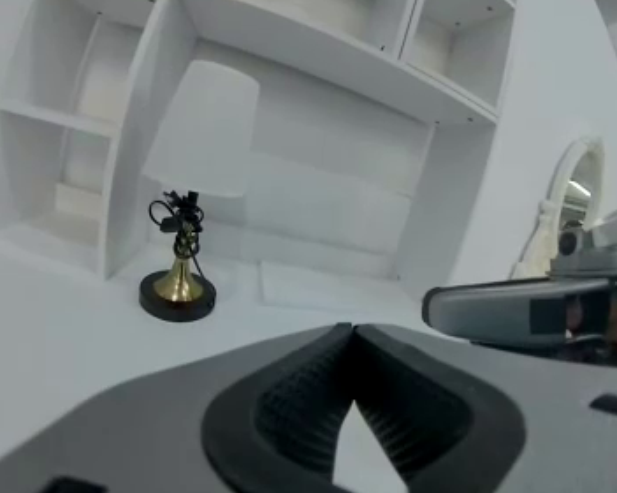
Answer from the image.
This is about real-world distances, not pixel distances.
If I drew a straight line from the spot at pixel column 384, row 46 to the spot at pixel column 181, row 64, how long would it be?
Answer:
43.4 cm
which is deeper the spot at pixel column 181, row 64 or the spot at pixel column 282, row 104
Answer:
the spot at pixel column 282, row 104
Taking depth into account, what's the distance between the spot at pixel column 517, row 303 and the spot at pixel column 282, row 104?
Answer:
64.8 cm
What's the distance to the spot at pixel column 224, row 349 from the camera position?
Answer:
38.6 cm
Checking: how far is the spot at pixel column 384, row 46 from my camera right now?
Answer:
41.8 cm
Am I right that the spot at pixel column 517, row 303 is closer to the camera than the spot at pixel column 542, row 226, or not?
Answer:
yes
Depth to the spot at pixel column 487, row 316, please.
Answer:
12.6 cm
